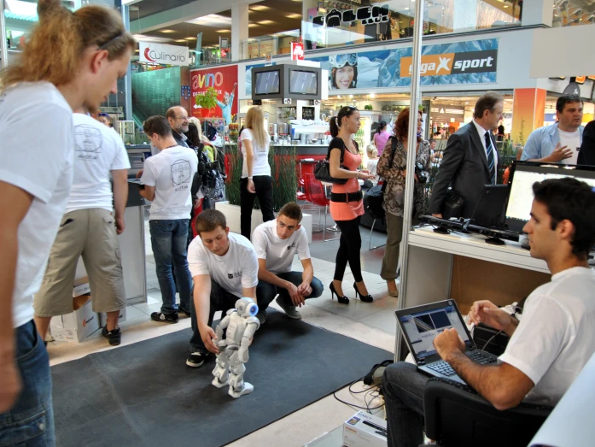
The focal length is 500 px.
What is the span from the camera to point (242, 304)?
2.73 metres

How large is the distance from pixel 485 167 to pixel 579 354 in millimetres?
2198

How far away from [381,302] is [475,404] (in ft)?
10.1

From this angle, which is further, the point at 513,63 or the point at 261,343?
the point at 513,63

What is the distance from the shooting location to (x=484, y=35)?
1005 centimetres

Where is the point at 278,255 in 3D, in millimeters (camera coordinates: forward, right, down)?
(3866, -145, 251)

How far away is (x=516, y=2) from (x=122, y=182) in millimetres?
9195

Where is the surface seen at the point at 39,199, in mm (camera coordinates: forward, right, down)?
(954, -488, -45)

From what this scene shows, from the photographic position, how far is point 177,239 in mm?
3888

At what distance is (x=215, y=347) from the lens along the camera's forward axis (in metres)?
2.81

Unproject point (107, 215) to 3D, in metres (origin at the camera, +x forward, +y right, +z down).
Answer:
(3.24, -1.23, -0.05)

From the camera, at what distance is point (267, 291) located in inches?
148

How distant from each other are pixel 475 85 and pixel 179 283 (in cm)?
849

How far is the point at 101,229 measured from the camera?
10.5 ft

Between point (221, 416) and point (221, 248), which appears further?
point (221, 248)

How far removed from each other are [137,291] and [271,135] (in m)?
5.55

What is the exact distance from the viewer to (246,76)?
1645 centimetres

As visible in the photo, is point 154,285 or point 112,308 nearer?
point 112,308

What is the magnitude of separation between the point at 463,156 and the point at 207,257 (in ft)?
5.98

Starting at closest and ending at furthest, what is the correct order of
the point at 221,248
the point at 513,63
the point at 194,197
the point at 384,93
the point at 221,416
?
the point at 221,416, the point at 221,248, the point at 194,197, the point at 513,63, the point at 384,93

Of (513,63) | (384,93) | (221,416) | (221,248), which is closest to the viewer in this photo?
(221,416)

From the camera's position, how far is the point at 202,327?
2.89 meters

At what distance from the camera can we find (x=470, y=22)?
1042 cm
